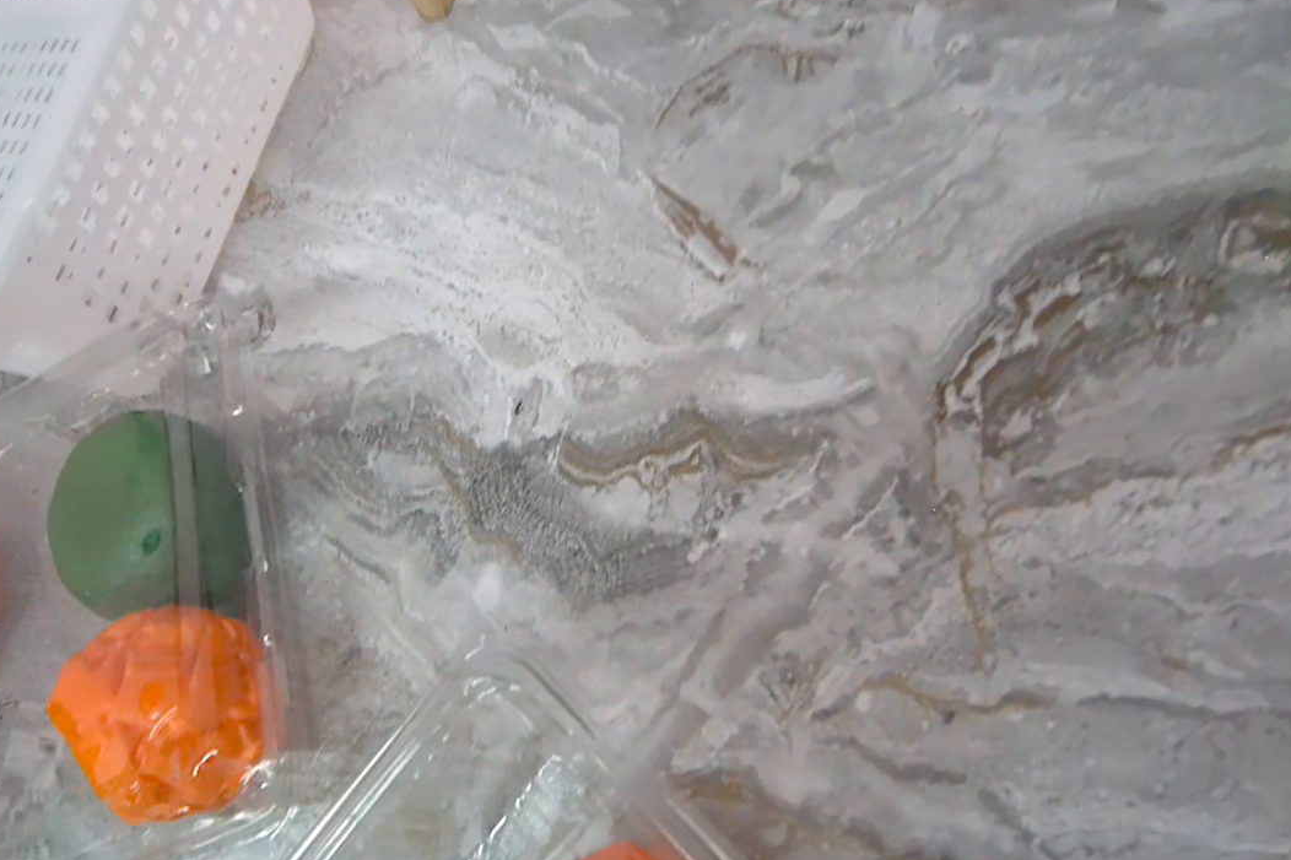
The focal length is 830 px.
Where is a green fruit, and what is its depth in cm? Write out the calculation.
Pixel: (130, 558)
Opposite edges: (145, 411), (149, 607)
Span in the image = √((149 - 145)² + (607 - 411)²) = 196 px
True span ≈ 6.3 cm
Depth = focal length · true span / span in the image = 830 · 6.3 / 196 = 26.7 cm
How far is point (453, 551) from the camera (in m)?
0.293
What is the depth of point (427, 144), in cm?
35.4
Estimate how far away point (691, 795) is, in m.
0.241
